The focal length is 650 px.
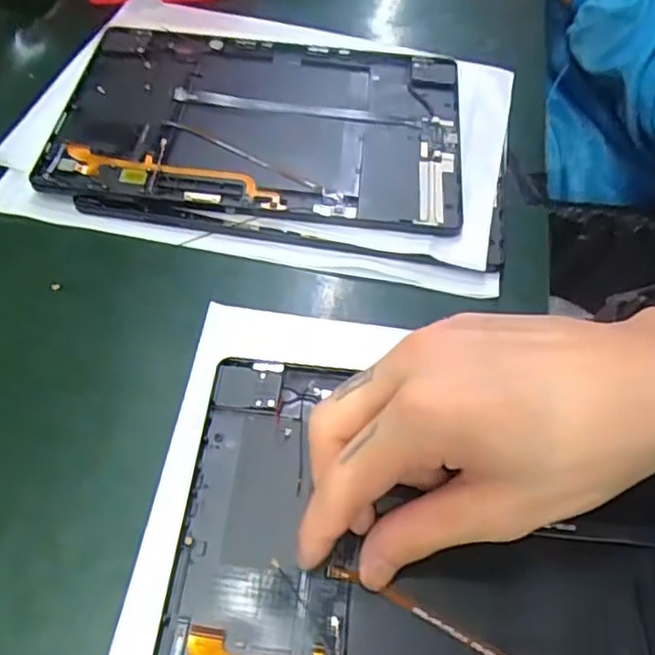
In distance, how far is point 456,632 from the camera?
245 millimetres

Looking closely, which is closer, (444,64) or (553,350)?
(553,350)

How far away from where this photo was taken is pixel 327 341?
0.31 meters

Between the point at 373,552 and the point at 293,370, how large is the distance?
3.71 inches

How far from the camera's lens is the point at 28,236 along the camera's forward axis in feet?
1.14

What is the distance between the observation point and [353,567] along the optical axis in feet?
0.83

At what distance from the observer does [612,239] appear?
624mm

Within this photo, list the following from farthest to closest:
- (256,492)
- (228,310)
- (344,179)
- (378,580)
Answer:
(344,179) > (228,310) > (256,492) > (378,580)

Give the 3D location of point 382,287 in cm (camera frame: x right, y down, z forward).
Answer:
(2.9, -2.1, 34.3)

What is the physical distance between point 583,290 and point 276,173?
429 millimetres

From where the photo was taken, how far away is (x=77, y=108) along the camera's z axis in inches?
15.34

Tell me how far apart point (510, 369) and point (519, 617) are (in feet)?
0.34

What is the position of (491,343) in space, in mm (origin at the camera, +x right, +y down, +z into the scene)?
(57, 5, 226)

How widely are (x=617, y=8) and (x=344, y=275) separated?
0.39 metres

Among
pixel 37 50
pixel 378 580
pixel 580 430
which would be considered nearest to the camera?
pixel 580 430

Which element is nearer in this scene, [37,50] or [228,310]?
[228,310]

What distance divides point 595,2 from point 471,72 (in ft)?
0.60

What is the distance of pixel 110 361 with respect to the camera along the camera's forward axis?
0.31 meters

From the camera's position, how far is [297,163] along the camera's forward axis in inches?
14.88

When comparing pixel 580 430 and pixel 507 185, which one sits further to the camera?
pixel 507 185

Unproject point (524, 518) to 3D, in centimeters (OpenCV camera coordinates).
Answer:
(6.5, 6.3, 21.6)

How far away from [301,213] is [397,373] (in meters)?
0.15

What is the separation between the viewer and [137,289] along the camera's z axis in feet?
1.10
